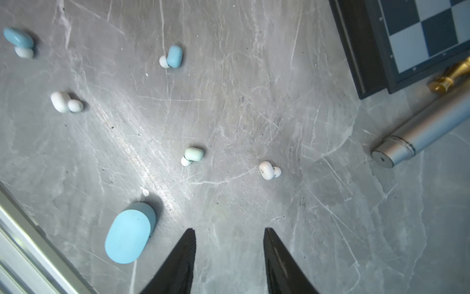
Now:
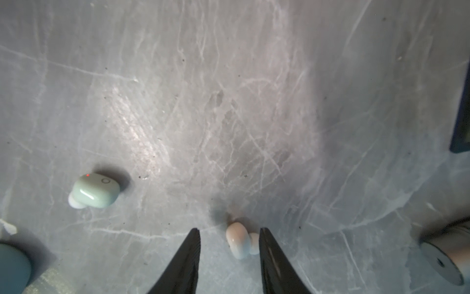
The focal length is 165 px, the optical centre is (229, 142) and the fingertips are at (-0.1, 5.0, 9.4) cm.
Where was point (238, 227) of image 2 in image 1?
[265, 163]
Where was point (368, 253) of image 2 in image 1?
[345, 170]
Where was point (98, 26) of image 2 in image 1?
[191, 81]
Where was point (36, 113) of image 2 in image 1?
[165, 123]
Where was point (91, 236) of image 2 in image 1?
[187, 188]
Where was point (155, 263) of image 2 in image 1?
[223, 202]
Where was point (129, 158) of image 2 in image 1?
[205, 137]
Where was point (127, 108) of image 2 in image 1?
[204, 112]
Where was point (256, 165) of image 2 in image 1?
[266, 127]
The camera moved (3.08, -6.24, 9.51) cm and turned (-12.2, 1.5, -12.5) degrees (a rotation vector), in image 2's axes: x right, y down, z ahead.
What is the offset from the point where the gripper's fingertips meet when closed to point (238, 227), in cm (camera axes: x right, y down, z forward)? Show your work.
In image 1: (265, 163)
Lens distortion: small
With the camera's turn undone = (265, 163) rotated by (12.2, -1.5, 12.5) degrees = (259, 135)
Parallax in y = 135 - 227 = -92 px
Pixels from centre = 135 - 142 = -7 px
Depth = (focal length * move down - pixels from centre * move ahead) / parallax = (165 * (-6.24) - (-7) * 9.51) / (-92) = (-1029.6 - (-66.57)) / (-92) = -963.03 / (-92) = 10.5 cm
Right of the camera ≈ 0.6 cm
Down from the camera ≈ 5.1 cm
Offset = (right, down, depth) - fingertips = (0.6, 5.1, 10.5) - (-0.1, 5.0, 9.4) = (0.7, 0.1, 1.1) cm
Between the fingers? maybe
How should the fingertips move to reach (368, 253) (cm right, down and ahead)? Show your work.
In image 1: (345, 170)
Lens distortion: small
With the camera's turn undone = (345, 170) rotated by (12.2, -1.5, 12.5) degrees = (331, 158)
Parallax in y = 158 - 253 = -95 px
Pixels from centre = 158 - 142 = 16 px
Depth = (focal length * move down - pixels from centre * move ahead) / parallax = (165 * (-6.24) - 16 * 9.51) / (-95) = (-1029.6 - 152.16) / (-95) = -1181.76 / (-95) = 12.4 cm
Right of the camera ≈ 10.5 cm
Down from the camera ≈ 7.9 cm
Offset = (right, down, depth) - fingertips = (10.5, 7.9, 12.4) - (-0.1, 5.0, 9.4) = (10.6, 2.9, 3.0) cm
Between the fingers? no
